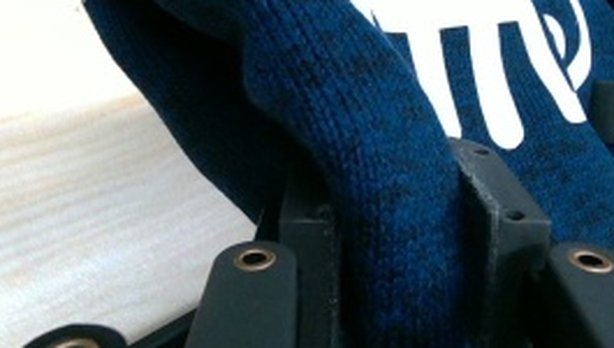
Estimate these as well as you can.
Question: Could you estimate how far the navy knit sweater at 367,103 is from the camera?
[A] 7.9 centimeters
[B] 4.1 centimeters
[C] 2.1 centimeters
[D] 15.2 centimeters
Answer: A

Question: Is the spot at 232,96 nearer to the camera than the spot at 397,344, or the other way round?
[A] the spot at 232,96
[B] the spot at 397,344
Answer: B

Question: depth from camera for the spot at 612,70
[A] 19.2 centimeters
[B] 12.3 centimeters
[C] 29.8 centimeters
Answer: A

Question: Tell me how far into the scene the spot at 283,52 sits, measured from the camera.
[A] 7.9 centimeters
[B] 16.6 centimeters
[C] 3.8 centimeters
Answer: A

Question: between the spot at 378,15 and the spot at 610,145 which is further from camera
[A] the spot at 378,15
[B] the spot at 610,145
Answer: B

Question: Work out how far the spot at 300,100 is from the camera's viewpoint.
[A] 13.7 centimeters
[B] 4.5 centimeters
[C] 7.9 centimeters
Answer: C

